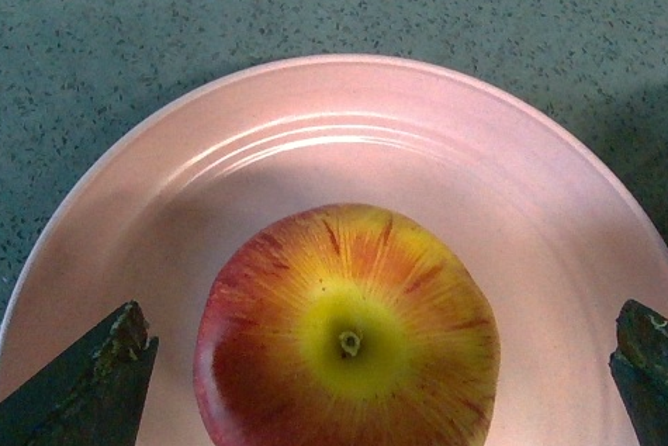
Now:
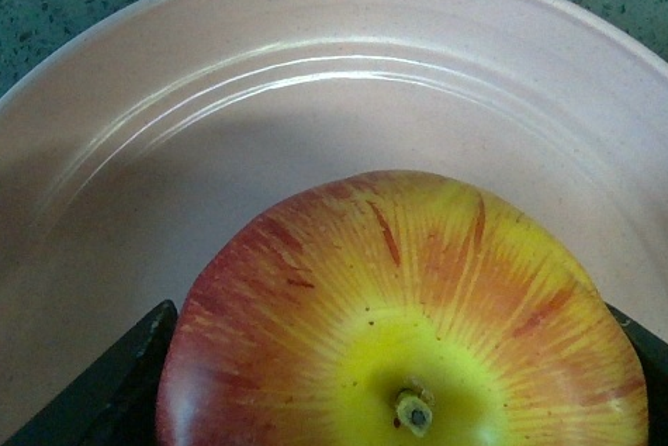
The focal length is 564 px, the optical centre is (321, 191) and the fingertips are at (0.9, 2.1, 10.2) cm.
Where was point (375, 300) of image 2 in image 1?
[325, 275]
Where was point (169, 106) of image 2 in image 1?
[210, 162]
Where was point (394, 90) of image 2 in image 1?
[376, 150]
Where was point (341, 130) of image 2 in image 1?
[336, 177]
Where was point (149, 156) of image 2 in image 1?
[196, 197]
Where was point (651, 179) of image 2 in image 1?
[562, 212]
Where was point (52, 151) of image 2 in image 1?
[131, 194]
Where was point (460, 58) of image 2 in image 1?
[423, 127]
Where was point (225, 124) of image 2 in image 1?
[251, 174]
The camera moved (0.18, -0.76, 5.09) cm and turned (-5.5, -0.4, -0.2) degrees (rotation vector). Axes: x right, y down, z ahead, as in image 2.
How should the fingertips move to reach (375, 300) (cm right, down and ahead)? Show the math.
Match in image 1: (325, 275)
Lens distortion: small
Without the rotation = (325, 275) rotated by (5.5, 0.4, 0.2) degrees = (329, 220)
Disparity in y = 220 − 300 = -80 px
Pixels from centre = 220 − 191 = 29 px
Depth = (focal length × move down − pixels from centre × move ahead) ÷ disparity = (564 × (-0.76) − 29 × 5.09) ÷ (-80) = (-428.64 − 147.61) ÷ (-80) = -576.25 ÷ (-80) = 7.2 cm
Right of the camera = (x − centre x) × depth ÷ focal length = (375 − 321) × 7.2 ÷ 564 = 0.7 cm
Down from the camera = (y − centre y) × depth ÷ focal length = (300 − 191) × 7.2 ÷ 564 = 1.4 cm
From the fingertips = (right, down, depth) − fingertips = (0.7, 1.4, 7.2) − (0.9, 2.1, 10.2) = (-0.2, -0.7, -3.0) cm
Between the fingers? no
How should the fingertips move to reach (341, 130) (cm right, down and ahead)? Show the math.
Match in image 1: (336, 177)
Lens distortion: small
Without the rotation = (336, 177) rotated by (5.5, 0.4, 0.2) degrees = (340, 123)
Disparity in y = 123 − 130 = -7 px, too small to triangulate
Depth by eye ≈ 14.3 cm
Right of the camera = (x − centre x) × depth ÷ focal length = (341 − 321) × 14.3 ÷ 564 = 0.5 cm
Down from the camera = (y − centre y) × depth ÷ focal length = (130 − 191) × 14.3 ÷ 564 = -1.5 cm
From the fingertips = (right, down, depth) − fingertips = (0.5, -1.5, 14.3) − (0.9, 2.1, 10.2) = (-0.4, -3.6, 4.1) cm
Between the fingers? no
